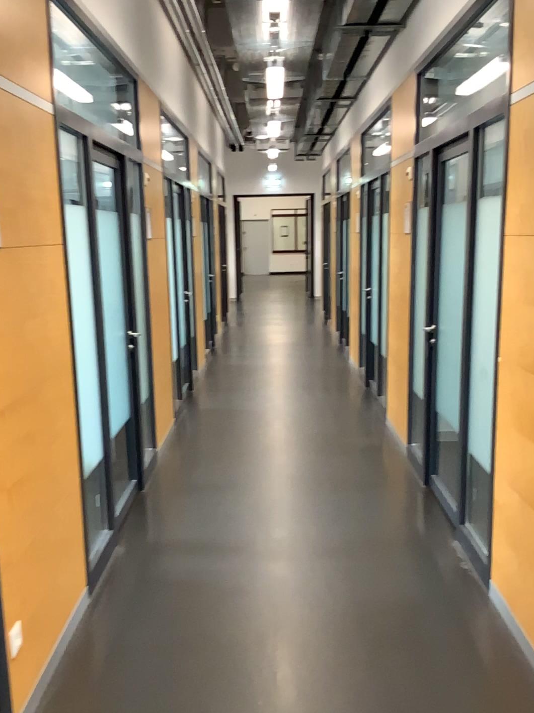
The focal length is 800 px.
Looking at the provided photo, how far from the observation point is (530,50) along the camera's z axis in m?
2.85

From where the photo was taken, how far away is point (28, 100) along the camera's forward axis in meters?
2.90

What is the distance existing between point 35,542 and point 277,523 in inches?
72.3

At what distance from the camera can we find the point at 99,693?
2814 mm

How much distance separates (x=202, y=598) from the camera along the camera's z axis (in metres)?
3.55

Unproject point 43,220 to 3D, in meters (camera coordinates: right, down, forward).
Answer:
(-0.84, -0.51, 3.03)

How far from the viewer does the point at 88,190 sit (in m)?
3.76

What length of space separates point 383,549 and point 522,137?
215 centimetres

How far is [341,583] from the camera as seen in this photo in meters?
3.67

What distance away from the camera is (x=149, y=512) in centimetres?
466

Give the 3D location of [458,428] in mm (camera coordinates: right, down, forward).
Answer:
(1156, 437, 4819)

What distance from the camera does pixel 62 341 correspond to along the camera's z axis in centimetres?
325

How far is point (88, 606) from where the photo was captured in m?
3.46

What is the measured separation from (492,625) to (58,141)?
2.65 meters

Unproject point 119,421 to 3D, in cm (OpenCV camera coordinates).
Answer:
(-78, 34, 424)
